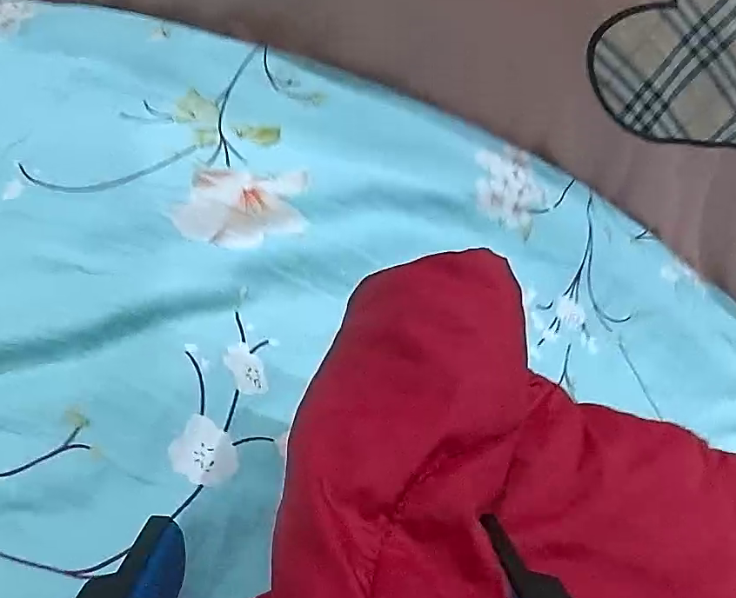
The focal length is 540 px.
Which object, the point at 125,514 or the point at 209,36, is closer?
the point at 125,514

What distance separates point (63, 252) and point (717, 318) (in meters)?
0.502

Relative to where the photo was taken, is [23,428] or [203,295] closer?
[23,428]

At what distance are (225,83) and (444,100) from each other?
153 millimetres

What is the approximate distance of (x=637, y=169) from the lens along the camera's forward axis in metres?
0.395

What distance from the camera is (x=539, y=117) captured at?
37.6 cm

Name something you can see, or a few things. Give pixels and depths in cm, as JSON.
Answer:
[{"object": "red jacket", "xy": [486, 574], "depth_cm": 9.5}, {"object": "blue floral sheet", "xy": [8, 313], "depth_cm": 18.4}]

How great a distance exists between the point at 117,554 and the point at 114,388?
0.066 metres

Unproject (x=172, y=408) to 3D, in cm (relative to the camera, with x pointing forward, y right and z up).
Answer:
(19.8, -7.5, -4.1)

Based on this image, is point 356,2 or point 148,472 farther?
point 356,2

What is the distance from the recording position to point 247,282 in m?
0.254

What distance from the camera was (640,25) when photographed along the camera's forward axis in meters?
0.318

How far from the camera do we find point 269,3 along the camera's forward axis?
0.328 m

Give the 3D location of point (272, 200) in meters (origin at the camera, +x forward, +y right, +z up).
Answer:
(0.287, -0.050, 0.054)

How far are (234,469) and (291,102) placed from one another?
23.3cm

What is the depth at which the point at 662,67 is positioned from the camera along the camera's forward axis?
337 mm

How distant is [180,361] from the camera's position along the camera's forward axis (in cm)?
21.4

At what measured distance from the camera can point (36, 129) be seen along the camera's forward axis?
24.8 cm
